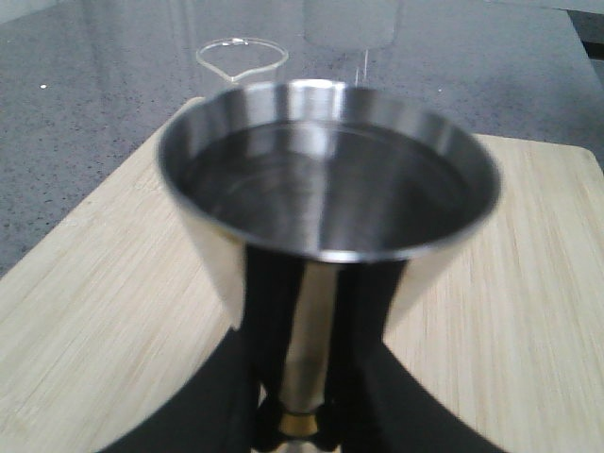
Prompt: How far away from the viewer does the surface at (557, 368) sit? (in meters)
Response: 0.17 m.

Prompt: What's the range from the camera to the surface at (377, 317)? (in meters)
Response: 0.06 m.

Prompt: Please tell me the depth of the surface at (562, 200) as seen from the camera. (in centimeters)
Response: 26 cm.

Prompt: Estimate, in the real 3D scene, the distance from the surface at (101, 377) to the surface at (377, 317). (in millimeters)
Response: 139 mm.

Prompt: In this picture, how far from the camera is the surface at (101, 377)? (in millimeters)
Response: 167 mm.

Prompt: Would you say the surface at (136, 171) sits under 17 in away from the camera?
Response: Yep.

